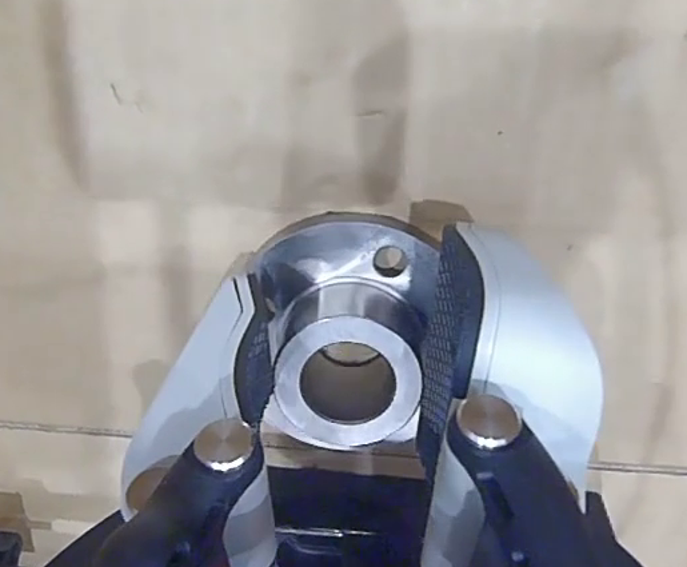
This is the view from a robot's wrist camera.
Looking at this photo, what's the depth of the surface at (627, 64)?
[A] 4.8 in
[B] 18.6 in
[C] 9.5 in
A
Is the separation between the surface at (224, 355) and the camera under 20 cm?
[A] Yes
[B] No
A
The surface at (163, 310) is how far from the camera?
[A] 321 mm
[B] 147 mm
B
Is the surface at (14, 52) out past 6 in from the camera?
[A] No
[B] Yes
A
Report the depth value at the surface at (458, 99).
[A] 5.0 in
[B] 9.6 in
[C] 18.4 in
A
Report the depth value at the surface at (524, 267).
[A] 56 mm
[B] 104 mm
B
